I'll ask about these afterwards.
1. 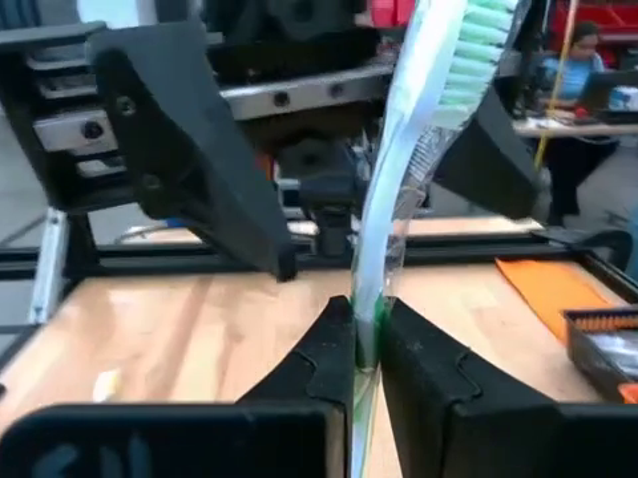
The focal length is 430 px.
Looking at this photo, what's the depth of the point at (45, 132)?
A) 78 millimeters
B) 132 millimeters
B
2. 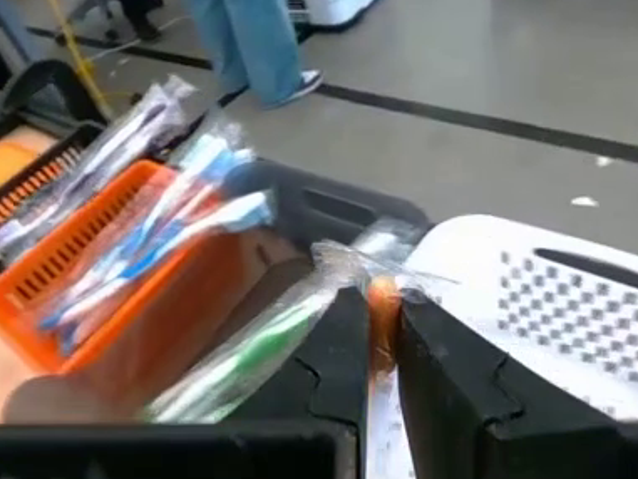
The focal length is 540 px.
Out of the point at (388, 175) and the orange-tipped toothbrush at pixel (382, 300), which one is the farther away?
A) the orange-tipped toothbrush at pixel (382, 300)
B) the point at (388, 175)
B
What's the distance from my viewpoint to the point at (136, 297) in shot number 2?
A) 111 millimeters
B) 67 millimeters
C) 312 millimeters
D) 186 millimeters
C
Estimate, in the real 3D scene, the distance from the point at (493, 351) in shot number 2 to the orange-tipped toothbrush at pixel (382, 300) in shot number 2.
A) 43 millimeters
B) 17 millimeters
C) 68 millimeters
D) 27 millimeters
D
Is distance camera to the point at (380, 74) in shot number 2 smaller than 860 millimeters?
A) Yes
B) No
B
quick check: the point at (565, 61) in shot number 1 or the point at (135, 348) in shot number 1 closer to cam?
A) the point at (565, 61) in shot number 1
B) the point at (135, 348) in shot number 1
B
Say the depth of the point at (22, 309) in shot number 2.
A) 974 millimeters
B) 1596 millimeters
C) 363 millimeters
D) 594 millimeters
C
